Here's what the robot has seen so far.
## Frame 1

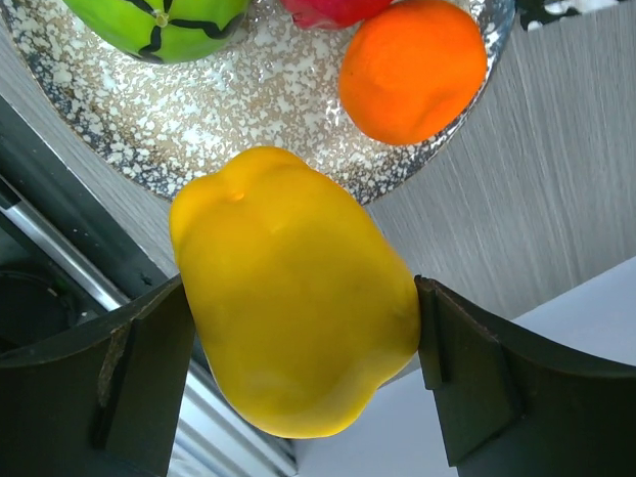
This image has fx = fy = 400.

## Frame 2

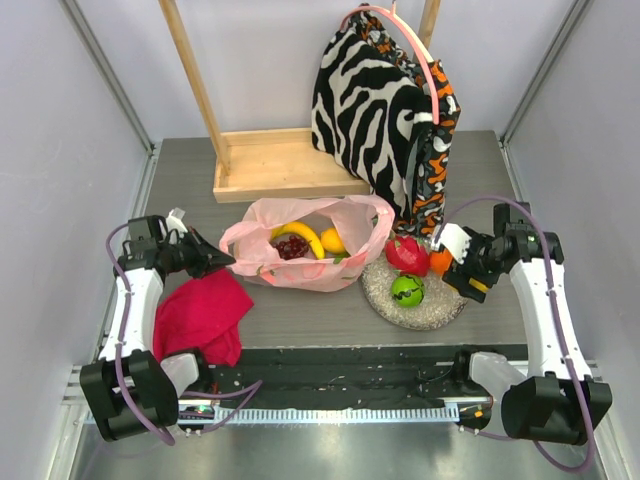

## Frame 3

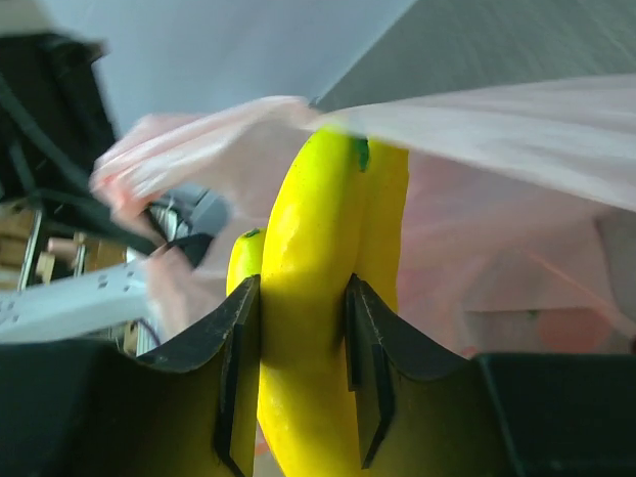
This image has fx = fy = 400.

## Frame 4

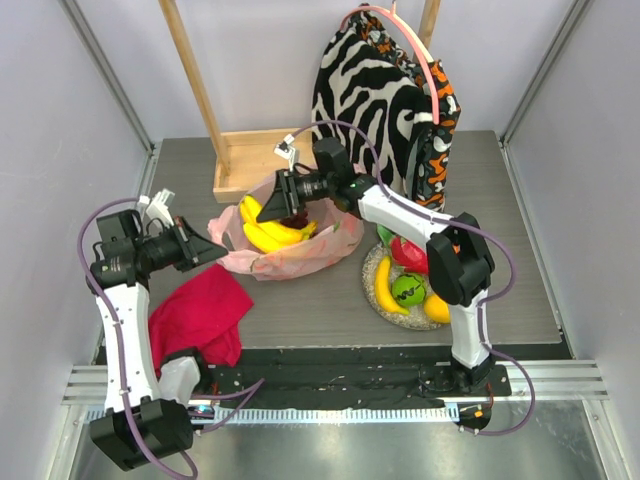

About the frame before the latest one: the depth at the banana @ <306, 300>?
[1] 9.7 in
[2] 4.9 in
2

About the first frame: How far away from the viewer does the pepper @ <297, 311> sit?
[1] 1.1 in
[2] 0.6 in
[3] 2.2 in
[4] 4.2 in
4

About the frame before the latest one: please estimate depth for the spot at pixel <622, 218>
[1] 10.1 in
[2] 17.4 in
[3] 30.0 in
1

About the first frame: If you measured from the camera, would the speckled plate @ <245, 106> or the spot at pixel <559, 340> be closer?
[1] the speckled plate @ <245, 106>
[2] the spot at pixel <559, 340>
1

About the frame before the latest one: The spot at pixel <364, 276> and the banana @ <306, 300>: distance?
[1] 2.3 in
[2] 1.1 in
2

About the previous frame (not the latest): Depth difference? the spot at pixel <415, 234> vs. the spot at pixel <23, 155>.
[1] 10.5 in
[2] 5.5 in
2

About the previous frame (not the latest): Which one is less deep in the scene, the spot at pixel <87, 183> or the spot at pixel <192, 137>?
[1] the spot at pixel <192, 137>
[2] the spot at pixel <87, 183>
1

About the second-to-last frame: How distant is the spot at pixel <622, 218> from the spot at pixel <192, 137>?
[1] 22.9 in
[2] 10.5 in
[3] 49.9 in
2

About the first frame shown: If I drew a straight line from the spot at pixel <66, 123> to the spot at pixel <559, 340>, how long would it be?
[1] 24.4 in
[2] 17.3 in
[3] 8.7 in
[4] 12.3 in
2

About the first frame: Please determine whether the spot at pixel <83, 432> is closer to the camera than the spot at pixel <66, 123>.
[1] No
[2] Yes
2

